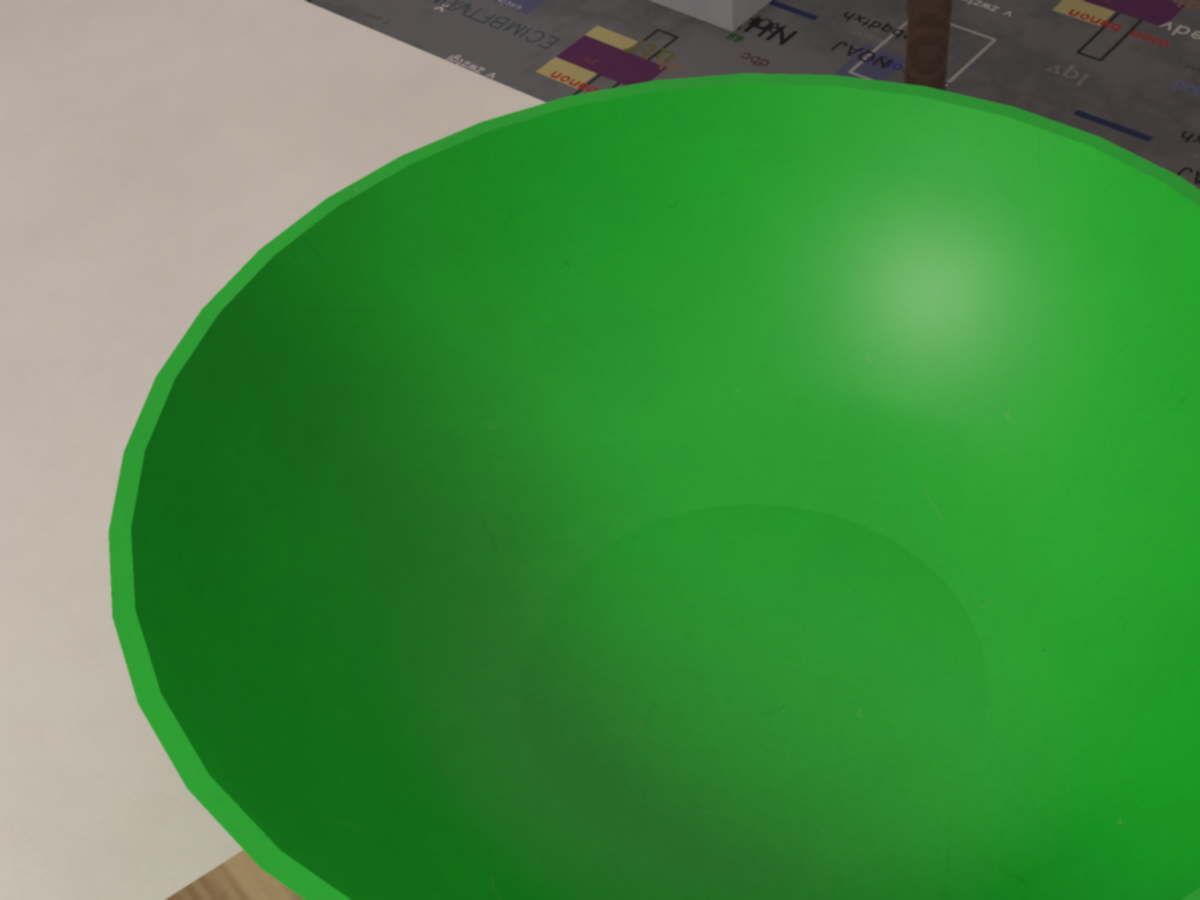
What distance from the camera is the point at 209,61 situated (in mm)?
430

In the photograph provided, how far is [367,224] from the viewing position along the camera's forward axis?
301 mm

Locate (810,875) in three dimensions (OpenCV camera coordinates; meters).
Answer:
(0.030, 0.060, 0.265)

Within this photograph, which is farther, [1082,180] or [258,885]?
[1082,180]

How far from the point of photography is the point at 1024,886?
252mm

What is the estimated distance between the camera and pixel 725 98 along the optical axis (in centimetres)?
31.3

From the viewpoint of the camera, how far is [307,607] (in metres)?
0.281

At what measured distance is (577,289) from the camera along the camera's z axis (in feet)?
1.050

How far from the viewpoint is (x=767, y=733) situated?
0.927 feet

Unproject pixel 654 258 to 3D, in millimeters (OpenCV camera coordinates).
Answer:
(9, -33, 322)

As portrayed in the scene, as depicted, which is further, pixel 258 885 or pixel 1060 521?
pixel 1060 521

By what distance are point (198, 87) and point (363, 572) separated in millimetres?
173

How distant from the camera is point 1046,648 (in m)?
0.288

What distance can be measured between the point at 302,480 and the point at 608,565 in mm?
53

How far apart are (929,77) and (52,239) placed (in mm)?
939

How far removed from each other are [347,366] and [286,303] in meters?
0.015

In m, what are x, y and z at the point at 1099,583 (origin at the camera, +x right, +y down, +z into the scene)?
(0.077, 0.021, 0.289)

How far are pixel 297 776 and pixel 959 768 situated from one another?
97 millimetres

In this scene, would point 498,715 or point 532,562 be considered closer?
point 498,715

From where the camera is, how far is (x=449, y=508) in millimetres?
307

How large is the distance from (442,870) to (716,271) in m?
0.119
